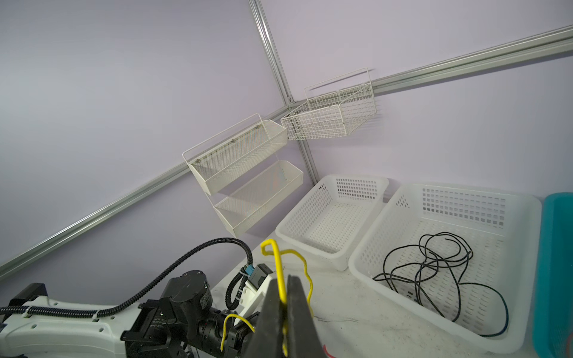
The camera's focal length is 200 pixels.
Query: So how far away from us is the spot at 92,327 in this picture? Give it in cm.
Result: 30.8 cm from the camera.
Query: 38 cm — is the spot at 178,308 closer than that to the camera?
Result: yep
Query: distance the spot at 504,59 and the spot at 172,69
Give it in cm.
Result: roughly 79.7 cm
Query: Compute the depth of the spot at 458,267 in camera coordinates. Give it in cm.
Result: About 45.5 cm.
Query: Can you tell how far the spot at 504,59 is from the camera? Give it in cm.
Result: Depth: 36.4 cm.
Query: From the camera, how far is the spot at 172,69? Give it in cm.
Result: That's 62.6 cm.
